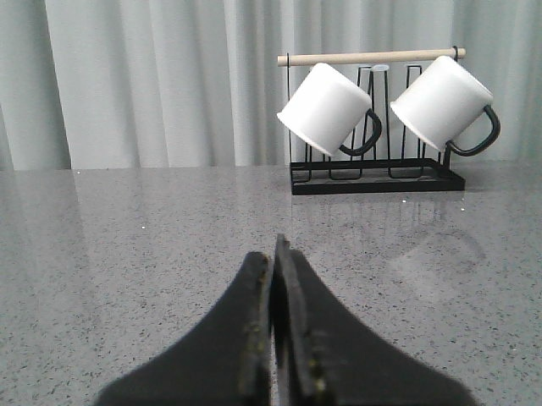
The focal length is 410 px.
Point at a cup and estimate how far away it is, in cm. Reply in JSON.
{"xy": [328, 105], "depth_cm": 49.2}
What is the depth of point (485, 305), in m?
0.299
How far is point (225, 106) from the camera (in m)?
0.720
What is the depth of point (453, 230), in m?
0.429
